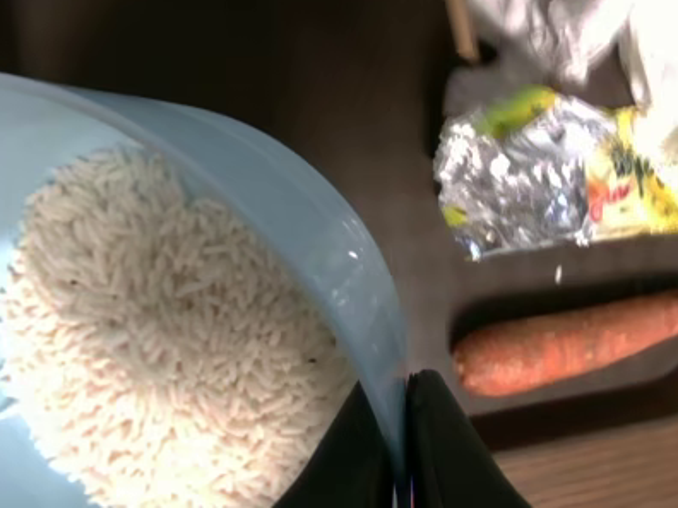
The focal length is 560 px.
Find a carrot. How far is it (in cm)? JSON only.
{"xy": [517, 354], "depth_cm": 21.0}
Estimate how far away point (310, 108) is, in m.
0.213
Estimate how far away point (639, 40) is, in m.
0.213
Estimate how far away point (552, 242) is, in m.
0.238
